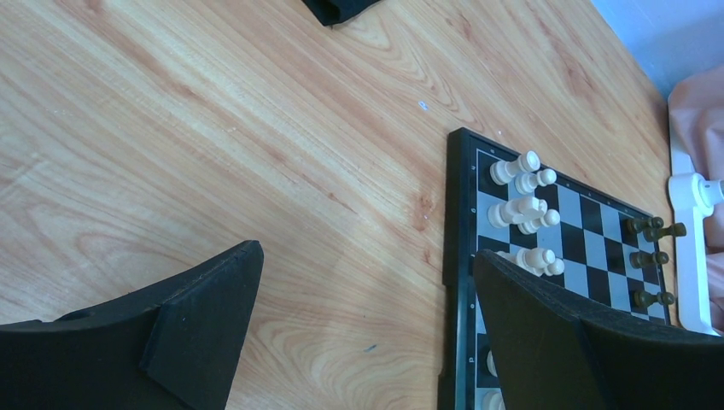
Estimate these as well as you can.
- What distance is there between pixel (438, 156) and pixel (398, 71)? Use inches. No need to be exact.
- roughly 3 inches
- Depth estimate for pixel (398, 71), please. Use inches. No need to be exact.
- 10 inches.
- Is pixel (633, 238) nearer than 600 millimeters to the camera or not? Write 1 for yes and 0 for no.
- 1
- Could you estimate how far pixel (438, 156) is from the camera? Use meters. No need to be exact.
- Roughly 0.27 meters from the viewpoint.
